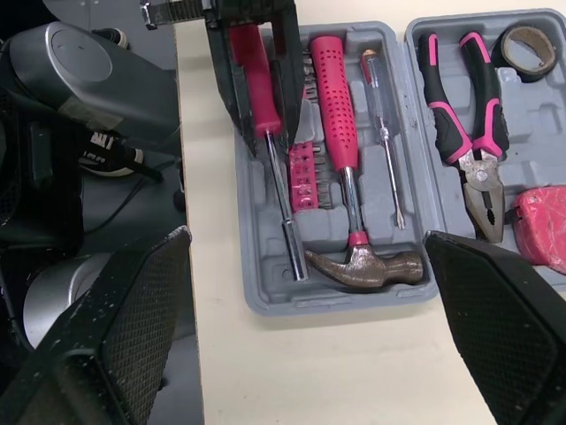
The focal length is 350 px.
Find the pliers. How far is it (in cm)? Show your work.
Pixel: (476, 155)
Edge pixels: (436, 142), (506, 129)
Span in pixels = sqrt((506 - 436)^2 + (142 - 129)^2) = 71 px
Actual span: about 4.9 cm
Depth = focal length * actual span / span in pixels = 350 * 4.9 / 71 = 24.2 cm
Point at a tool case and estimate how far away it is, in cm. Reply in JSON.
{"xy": [533, 105], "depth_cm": 24.5}
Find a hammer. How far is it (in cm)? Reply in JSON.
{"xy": [364, 270], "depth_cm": 20.6}
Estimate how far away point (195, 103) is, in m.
0.256
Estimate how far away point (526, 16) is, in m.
0.249
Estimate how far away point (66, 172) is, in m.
0.282
